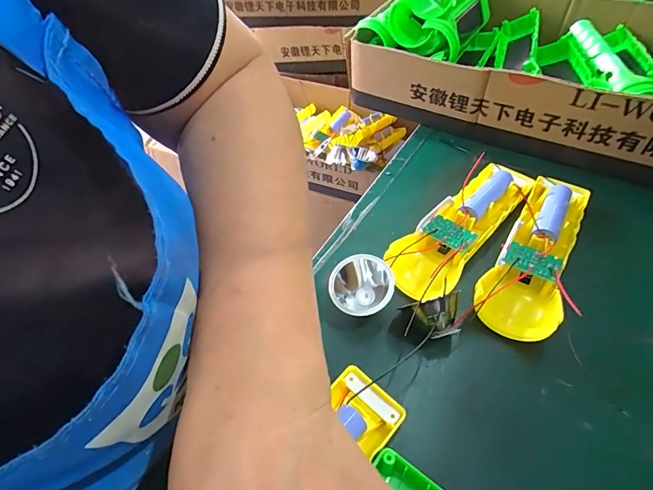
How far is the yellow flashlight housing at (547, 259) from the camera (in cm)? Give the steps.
Edge pixels: (546, 177), (511, 339)
Actual size ~ 12.5 cm
Size in the image = sqrt((546 - 511)**2 + (339 - 177)**2) = 166 px
Focal length ~ 390 px
Distance = focal length * actual size / size in the image = 390 * 12.5 / 166 = 29.4 cm
